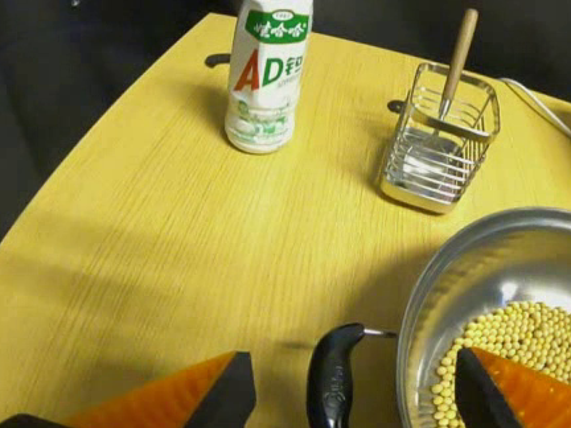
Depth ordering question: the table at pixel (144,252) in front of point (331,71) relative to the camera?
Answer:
Yep
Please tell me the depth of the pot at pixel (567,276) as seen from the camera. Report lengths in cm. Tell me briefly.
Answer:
In this image, the depth of the pot at pixel (567,276) is roughly 27.9 centimeters.
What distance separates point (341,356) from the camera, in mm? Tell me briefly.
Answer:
From where the picture was taken, point (341,356) is about 192 millimeters away.
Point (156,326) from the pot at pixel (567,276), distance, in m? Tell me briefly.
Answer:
Measured point to point, point (156,326) and the pot at pixel (567,276) are 0.300 meters apart.
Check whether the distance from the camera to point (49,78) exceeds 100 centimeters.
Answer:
Nope
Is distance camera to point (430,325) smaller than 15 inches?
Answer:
Yep
